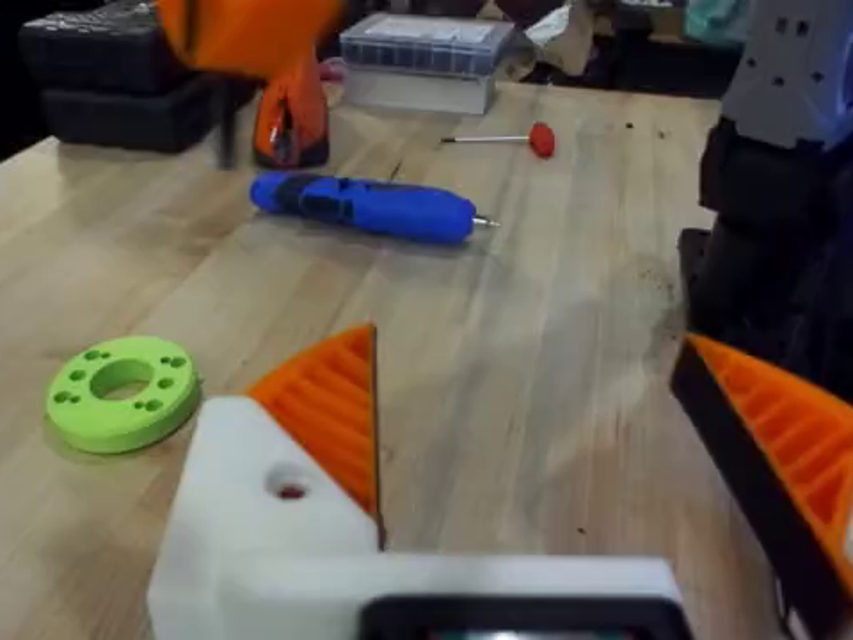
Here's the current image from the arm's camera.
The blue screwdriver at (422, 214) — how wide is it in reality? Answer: The blue screwdriver at (422, 214) measures 4.4 centimetres across.
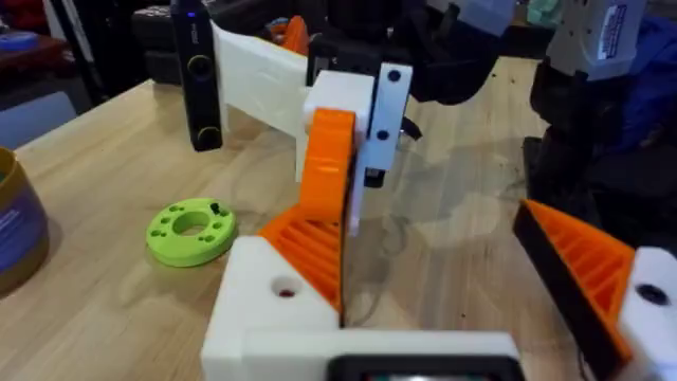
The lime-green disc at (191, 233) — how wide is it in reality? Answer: The lime-green disc at (191, 233) measures 8.6 centimetres across.
